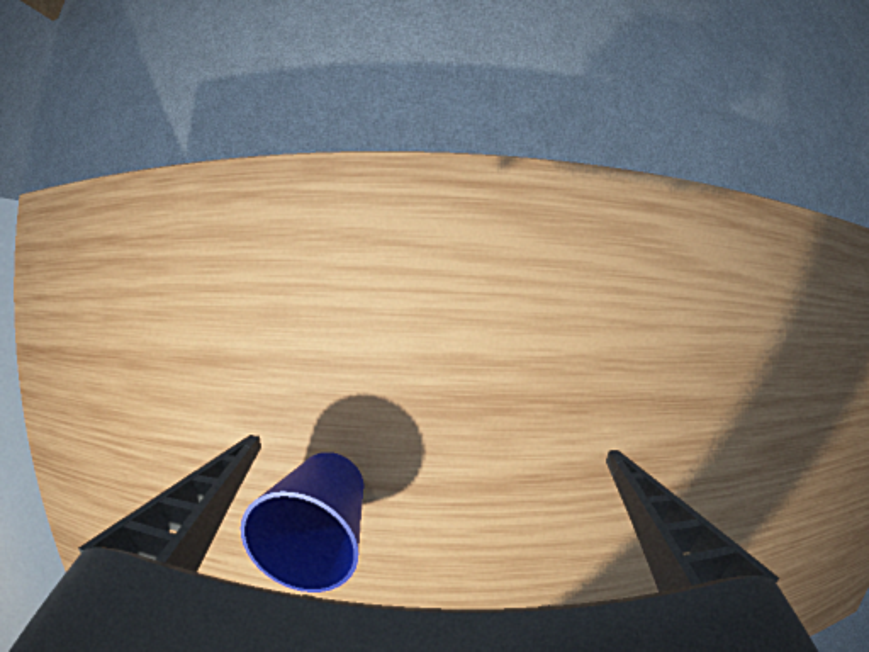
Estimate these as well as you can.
Q1. What is the distance that the fingertips are from pixel (637, 432)? In mm, please.
A1. approx 295 mm

Q2. How far above or below the gripper's pointing line is the cup in the wrist camera image? In mm, please.
A2. It's 185 mm down.

Q3. If you want to line up with the cup, is it a left or a right move?
A3. My answer: left.

Q4. Tell me the along-axis distance from the gripper's tips to the cup. In mm, please.
A4. Around 140 mm to go.

Q5. What's the straight-line gap from fingertip to pixel (717, 411)? In mm, please.
A5. Approximately 355 mm.

